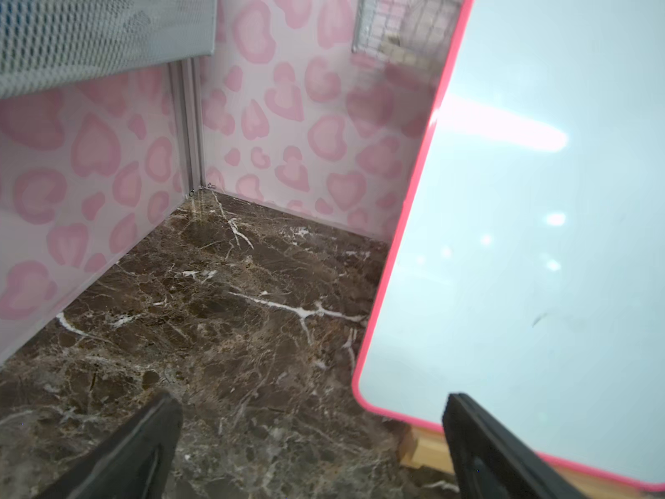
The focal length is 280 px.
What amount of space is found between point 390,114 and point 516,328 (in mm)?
325

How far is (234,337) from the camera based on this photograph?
313 mm

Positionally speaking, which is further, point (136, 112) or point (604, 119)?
point (136, 112)

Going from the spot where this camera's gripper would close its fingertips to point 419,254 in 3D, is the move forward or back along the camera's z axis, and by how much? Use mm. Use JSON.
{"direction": "forward", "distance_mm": 112}

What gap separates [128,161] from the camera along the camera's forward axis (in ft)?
1.275

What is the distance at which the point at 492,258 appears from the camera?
0.676 ft

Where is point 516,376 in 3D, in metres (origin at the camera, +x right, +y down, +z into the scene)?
(0.141, 0.092, 0.227)

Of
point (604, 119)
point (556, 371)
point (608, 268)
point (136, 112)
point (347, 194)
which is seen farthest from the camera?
point (347, 194)

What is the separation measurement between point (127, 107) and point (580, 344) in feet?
1.798

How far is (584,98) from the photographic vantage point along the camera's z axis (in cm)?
17.7

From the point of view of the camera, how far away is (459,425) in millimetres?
95

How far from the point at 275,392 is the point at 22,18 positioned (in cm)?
31.7

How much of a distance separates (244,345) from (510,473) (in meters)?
0.282

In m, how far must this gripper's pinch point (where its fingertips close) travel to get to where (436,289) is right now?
0.145

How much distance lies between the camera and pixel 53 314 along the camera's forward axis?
0.929 ft

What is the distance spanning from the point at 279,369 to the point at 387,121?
360 millimetres

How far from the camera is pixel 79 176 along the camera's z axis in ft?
1.061

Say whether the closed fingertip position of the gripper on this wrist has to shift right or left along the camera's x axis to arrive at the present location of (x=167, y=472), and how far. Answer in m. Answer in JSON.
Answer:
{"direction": "left", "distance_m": 0.043}

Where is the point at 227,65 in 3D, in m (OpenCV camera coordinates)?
(-0.167, -0.270, 0.427)

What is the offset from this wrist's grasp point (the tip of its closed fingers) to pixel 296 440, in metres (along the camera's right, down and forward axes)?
(-0.026, 0.113, 0.160)

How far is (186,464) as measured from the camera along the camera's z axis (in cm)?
22.2

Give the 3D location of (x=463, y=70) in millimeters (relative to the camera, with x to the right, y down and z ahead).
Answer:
(79, -101, 175)

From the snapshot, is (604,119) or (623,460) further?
(623,460)

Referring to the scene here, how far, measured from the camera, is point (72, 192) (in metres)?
0.319

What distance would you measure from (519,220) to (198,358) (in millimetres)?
309

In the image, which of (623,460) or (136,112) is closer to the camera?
(623,460)

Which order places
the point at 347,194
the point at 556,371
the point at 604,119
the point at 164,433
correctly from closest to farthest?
1. the point at 164,433
2. the point at 604,119
3. the point at 556,371
4. the point at 347,194
